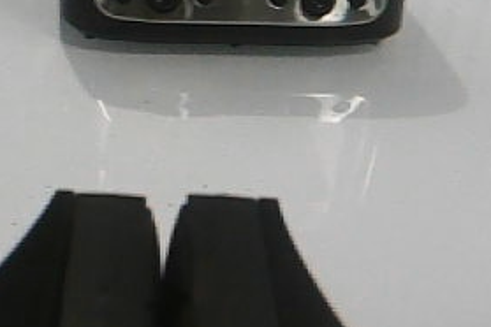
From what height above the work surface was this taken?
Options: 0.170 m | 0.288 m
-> 0.288 m
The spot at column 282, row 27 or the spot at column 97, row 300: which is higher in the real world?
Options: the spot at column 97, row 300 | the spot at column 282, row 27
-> the spot at column 97, row 300
